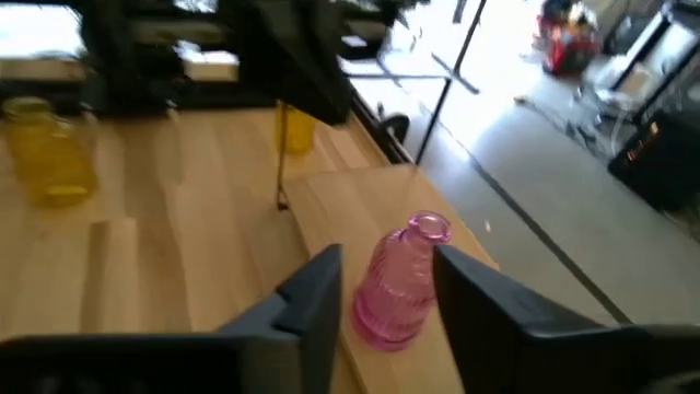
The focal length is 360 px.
Can you measure the pink vase near (399, 286) to the spot at pixel (672, 61)? -> 11.3 feet
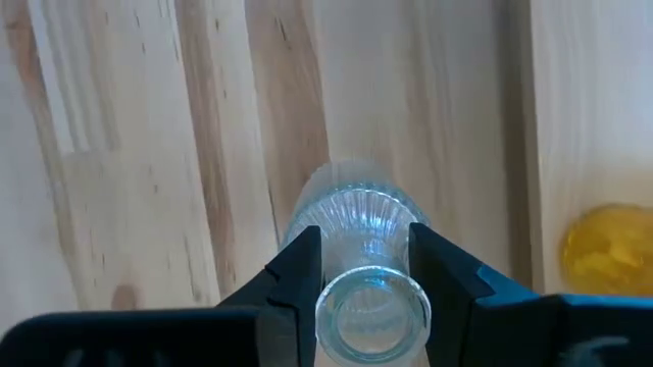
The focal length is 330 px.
Can you measure the spot at pixel (591, 58) to the spot at pixel (222, 137)? -> 0.8 feet
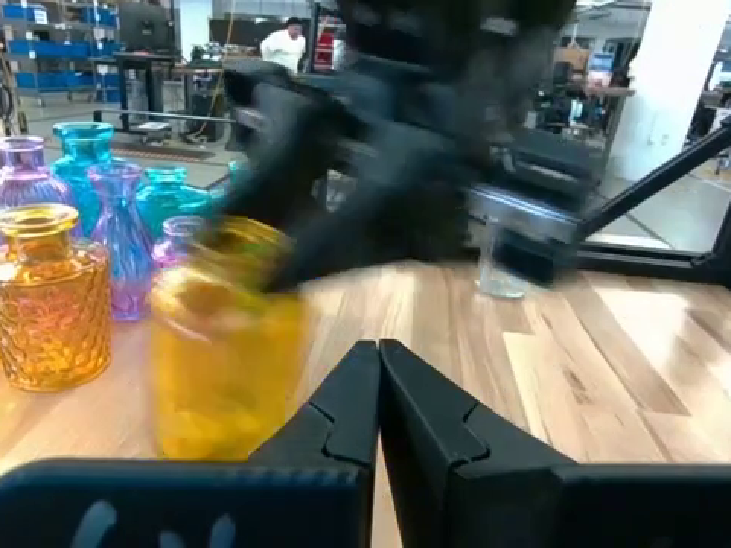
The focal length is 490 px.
Can you measure the spot at pixel (104, 93) to the spot at pixel (530, 271)? -> 18.3 feet
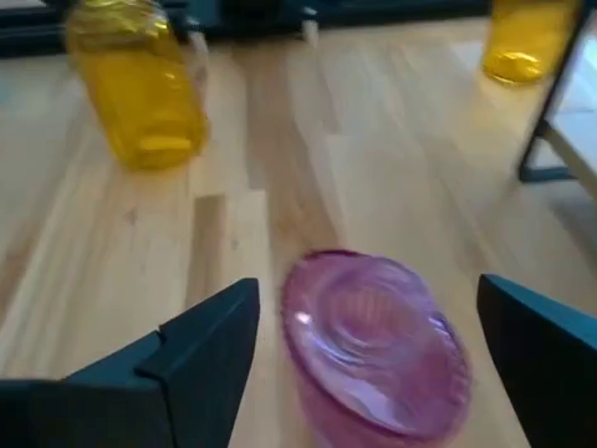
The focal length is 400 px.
Can you measure the spot at pixel (21, 286) to the spot at pixel (60, 24)? -> 1.0 feet
